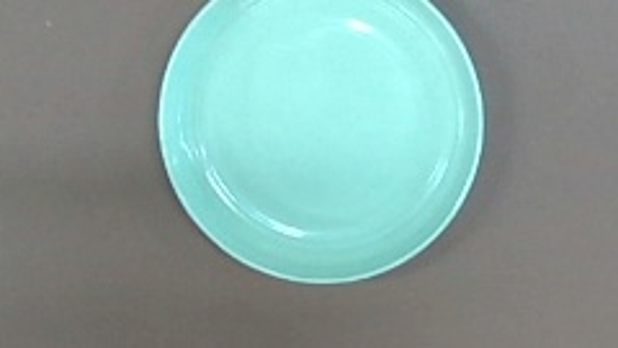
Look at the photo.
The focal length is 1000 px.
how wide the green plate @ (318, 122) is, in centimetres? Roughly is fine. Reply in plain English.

To fit around the green plate @ (318, 122), the fingers should spread 20 centimetres.

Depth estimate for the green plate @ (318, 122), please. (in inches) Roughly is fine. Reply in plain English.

Along the camera's viewing axis, the green plate @ (318, 122) is 25 inches out.

